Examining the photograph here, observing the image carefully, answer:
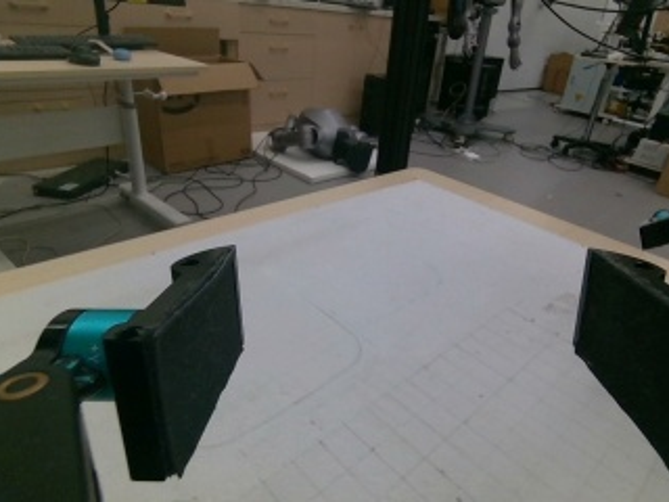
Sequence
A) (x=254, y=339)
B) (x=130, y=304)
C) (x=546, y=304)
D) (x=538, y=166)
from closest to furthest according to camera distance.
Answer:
(x=254, y=339) < (x=130, y=304) < (x=546, y=304) < (x=538, y=166)

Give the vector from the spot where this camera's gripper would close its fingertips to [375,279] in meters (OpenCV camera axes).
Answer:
(0.021, 0.020, 0.312)

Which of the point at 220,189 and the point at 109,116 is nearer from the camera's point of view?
the point at 109,116

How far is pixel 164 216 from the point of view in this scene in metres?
1.810

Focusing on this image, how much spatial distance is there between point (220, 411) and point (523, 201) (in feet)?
7.705

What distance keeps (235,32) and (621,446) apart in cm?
275.5

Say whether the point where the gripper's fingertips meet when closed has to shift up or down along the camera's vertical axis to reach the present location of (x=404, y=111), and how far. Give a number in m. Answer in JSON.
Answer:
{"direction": "up", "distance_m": 0.450}

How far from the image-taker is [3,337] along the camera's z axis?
32.7 centimetres

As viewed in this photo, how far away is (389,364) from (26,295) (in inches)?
11.43

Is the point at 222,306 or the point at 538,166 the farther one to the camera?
the point at 538,166

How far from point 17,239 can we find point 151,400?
1977 millimetres

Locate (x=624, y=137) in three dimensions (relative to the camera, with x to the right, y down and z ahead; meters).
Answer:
(2.208, -0.870, 3.298)

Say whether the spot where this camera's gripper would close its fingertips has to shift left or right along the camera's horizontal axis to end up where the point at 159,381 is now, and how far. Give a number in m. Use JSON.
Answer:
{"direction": "left", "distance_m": 0.042}

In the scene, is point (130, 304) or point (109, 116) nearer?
point (130, 304)

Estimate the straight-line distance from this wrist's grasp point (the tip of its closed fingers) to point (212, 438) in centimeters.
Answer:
20.0

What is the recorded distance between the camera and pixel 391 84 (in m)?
1.415

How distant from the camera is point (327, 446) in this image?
26.0 cm

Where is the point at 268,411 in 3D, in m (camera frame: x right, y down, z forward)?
(-0.040, 0.098, 0.280)

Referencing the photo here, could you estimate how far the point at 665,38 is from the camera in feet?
11.335

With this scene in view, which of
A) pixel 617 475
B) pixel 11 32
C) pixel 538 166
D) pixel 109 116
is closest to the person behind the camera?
pixel 617 475

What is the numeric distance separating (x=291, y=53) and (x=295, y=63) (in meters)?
0.072

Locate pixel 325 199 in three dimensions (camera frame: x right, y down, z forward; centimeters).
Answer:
(-1.2, -7.1, 63.2)

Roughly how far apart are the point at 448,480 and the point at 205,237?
0.333m

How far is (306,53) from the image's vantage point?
9.511ft

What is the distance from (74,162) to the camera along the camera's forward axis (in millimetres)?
2285

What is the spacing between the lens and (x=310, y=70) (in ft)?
9.759

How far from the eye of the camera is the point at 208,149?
7.989 feet
